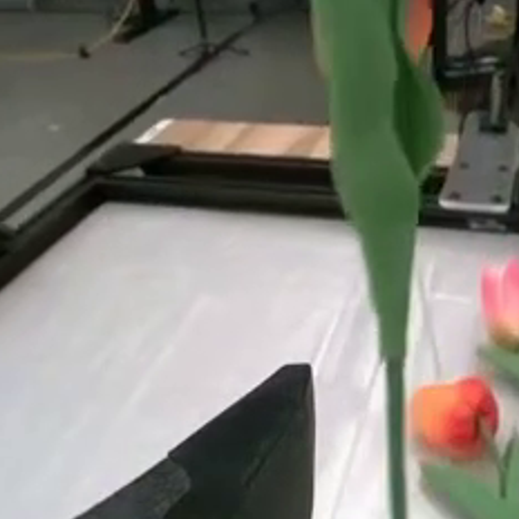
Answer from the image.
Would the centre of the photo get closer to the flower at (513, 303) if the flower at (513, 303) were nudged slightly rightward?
No

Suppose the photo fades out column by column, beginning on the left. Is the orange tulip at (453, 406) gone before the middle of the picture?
No

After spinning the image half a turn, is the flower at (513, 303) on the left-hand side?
Yes

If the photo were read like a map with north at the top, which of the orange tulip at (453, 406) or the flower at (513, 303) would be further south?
The orange tulip

